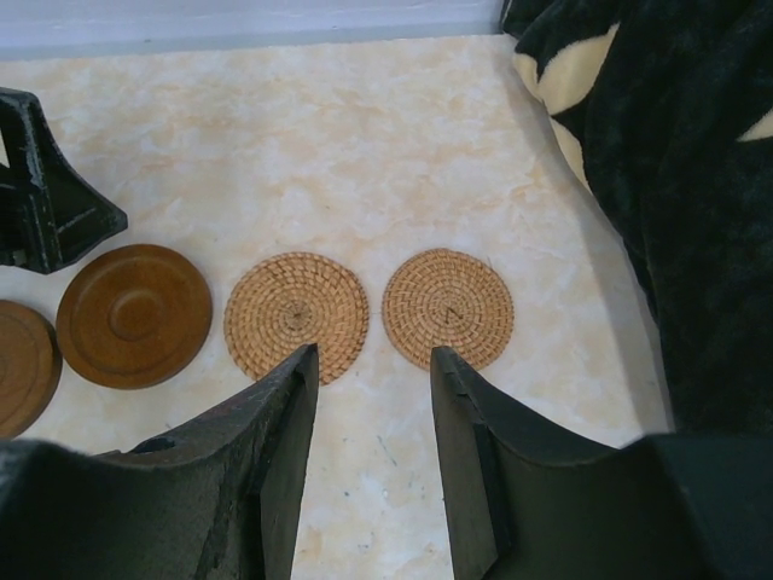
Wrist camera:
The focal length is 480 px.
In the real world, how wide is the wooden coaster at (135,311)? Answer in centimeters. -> 10.8
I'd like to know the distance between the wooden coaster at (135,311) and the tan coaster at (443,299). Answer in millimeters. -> 229
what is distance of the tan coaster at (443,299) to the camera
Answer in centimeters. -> 36.1
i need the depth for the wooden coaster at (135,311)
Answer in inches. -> 13.7
